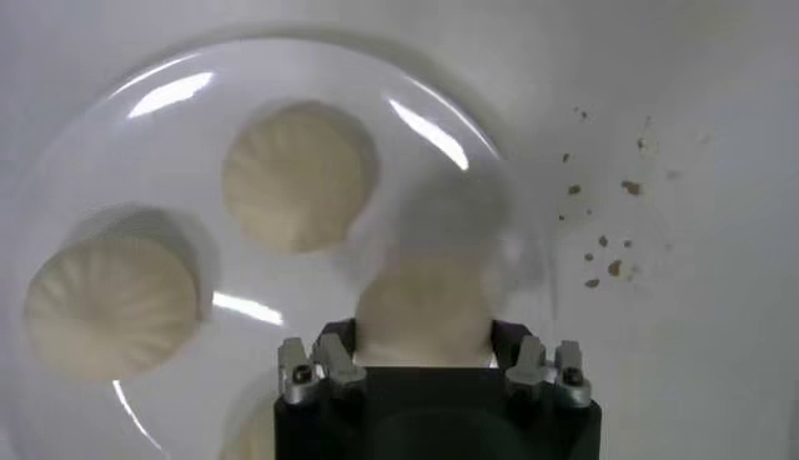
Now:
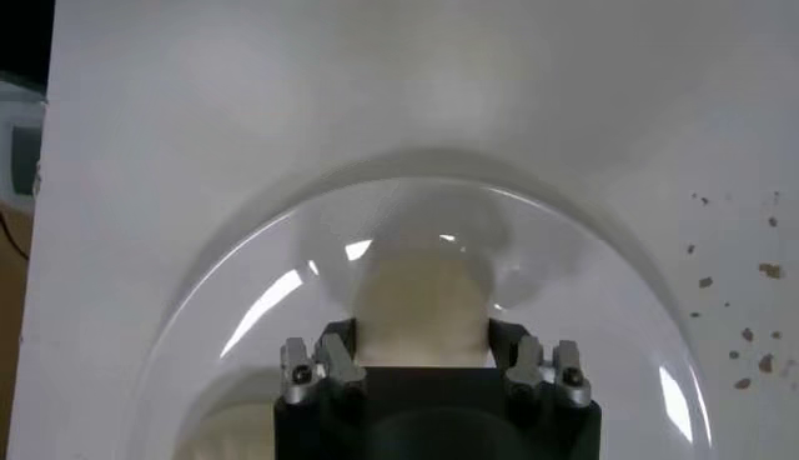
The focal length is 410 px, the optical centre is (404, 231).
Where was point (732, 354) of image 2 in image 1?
[587, 256]
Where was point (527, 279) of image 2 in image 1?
[410, 159]
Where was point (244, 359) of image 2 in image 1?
[134, 198]
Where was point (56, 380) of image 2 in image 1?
out of view
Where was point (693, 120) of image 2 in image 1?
[584, 42]
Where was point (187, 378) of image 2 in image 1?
[75, 205]
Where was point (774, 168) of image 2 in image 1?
[648, 96]
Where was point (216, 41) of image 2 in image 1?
out of view
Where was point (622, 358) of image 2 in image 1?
[488, 244]
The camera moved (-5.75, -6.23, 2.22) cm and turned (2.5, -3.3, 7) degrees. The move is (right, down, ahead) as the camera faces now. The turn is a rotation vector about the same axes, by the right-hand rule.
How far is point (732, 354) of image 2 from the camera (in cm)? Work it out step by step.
Match in image 1: (587, 256)
Lens distortion: small
Corrected for the turn = (587, 256) rotated by (-2.5, 3.3, -7) degrees = (619, 250)
Parallax in x = 619 − 732 = -113 px
Pixels from centre = 619 − 404 = 215 px
Depth = (focal length × move right − pixels from centre × move ahead) / parallax = (410 × (-5.75) − 215 × 2.22) / (-113) = (-2357.5 − 477.3) / (-113) = -2834.8 / (-113) = 25.1 cm
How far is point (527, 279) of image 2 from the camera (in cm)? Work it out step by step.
Match in image 1: (410, 159)
Lens distortion: small
Corrected for the turn = (410, 159) rotated by (-2.5, 3.3, -7) degrees = (426, 176)
Parallax in y = 176 − 279 = -103 px
Pixels from centre = 176 − 231 = -55 px
Depth = (focal length × move down − pixels from centre × move ahead) / parallax = (410 × (-6.23) − (-55) × 2.22) / (-103) = (-2554.3 − (-122.1)) / (-103) = -2432.2 / (-103) = 23.6 cm
